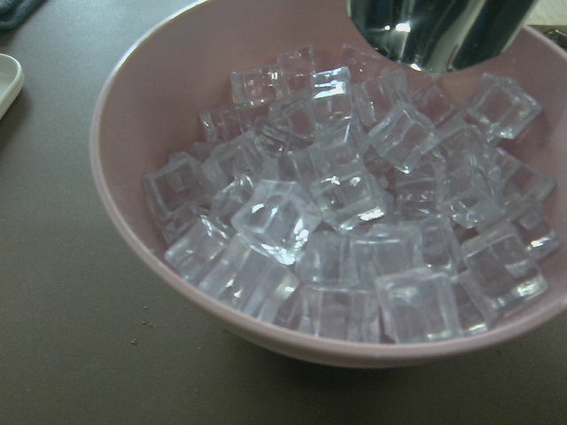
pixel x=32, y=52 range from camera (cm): 34.8
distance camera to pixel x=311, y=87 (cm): 23.0
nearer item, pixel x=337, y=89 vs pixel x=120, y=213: pixel x=120, y=213
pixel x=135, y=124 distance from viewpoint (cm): 17.9
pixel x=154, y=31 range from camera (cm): 18.6
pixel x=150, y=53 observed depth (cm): 18.5
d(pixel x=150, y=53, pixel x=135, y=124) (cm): 3.4
